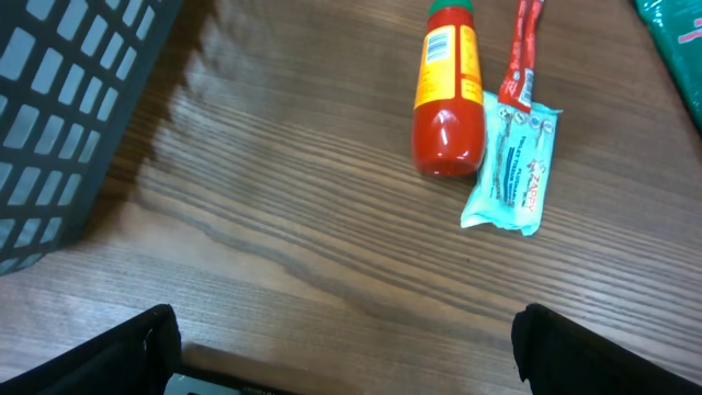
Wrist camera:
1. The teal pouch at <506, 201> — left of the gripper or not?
No.
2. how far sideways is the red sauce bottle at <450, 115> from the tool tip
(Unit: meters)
Right: 0.079 meters.
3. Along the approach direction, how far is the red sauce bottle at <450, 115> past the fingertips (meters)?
0.212 meters.
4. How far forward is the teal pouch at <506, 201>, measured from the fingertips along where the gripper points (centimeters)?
20.5 centimeters.
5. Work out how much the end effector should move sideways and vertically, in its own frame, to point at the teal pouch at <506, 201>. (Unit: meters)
Right: 0.135 meters and down: 0.066 meters.
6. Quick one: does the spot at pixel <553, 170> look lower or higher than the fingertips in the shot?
Higher.
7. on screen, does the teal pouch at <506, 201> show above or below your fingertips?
Above.
